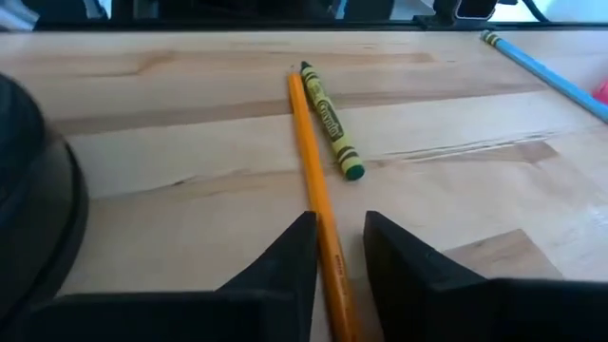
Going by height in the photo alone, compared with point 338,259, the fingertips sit higher.
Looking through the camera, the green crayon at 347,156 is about 112 mm away.
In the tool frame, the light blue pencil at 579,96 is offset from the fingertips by 145 mm right, 36 mm up and 85 mm forward.
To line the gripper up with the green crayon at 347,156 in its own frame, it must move 22 mm up.
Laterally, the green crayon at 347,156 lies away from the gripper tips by 3 mm right.
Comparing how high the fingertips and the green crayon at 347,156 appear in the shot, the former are lower.
